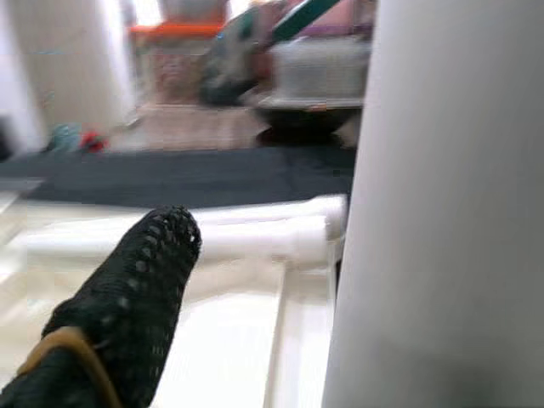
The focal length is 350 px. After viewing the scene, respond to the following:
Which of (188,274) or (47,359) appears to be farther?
(188,274)

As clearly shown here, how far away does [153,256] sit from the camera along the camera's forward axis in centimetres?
7.3

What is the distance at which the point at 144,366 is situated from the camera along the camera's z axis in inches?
2.52

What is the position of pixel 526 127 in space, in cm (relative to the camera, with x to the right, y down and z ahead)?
(5.3, -1.5, 7.2)

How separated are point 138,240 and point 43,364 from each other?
0.028 meters

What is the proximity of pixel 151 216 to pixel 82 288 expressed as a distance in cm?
2.4

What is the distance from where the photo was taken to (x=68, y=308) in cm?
6.1

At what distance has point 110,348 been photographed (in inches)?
2.35

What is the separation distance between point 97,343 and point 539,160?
9.4 centimetres

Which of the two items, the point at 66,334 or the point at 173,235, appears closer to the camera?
the point at 66,334

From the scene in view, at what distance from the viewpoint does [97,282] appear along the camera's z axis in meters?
0.065

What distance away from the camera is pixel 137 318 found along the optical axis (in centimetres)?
6.3

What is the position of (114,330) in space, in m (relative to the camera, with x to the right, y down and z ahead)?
(-0.028, 0.023, 0.060)

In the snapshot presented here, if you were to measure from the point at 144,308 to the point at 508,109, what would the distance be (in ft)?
0.277

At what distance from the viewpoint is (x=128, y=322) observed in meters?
0.062

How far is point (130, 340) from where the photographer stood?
2.44 inches

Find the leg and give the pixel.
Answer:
[442,204]
